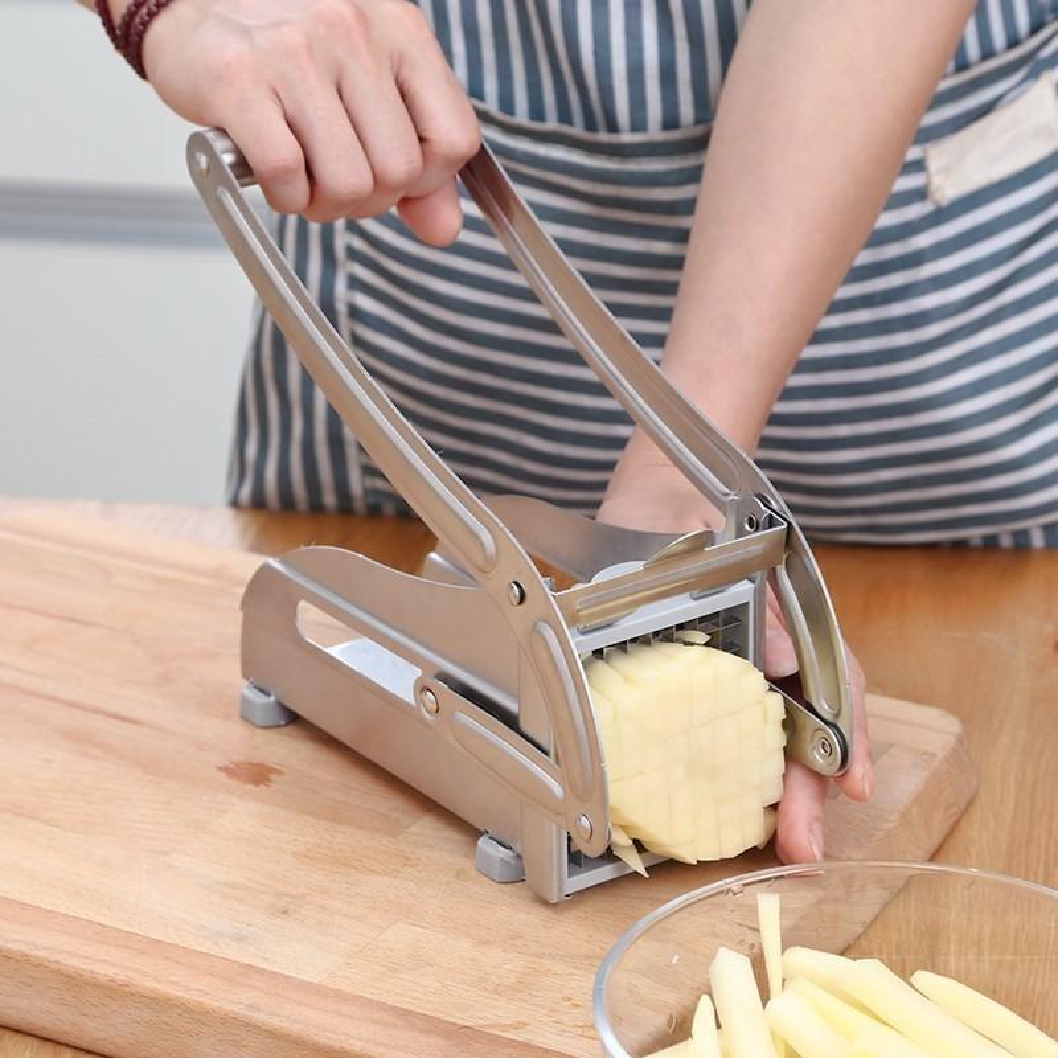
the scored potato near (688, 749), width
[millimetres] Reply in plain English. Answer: 66 millimetres or so.
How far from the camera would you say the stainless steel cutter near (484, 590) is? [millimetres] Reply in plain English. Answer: Estimated at 814 millimetres.
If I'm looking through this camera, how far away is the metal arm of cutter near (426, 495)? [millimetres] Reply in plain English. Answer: That's 808 millimetres.
